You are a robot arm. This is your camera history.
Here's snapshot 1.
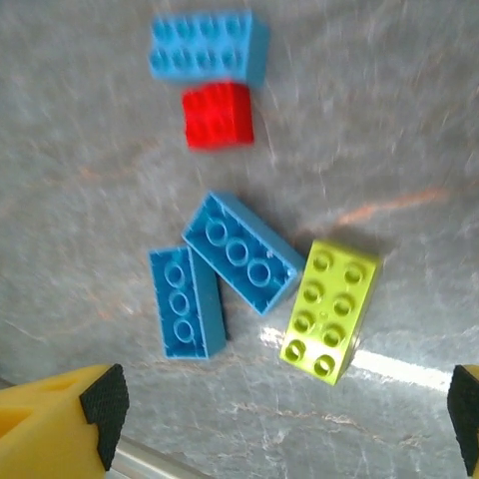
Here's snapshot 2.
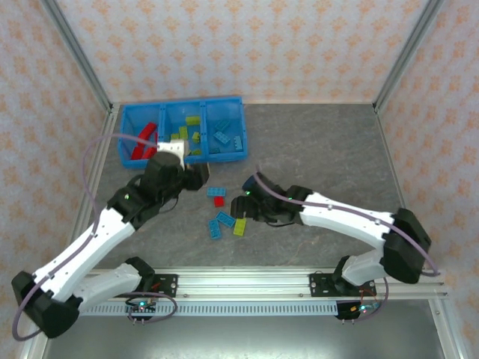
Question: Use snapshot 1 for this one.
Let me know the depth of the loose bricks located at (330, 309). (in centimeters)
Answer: About 18.5 cm

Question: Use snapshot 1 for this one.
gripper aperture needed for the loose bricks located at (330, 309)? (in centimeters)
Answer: About 3.3 cm

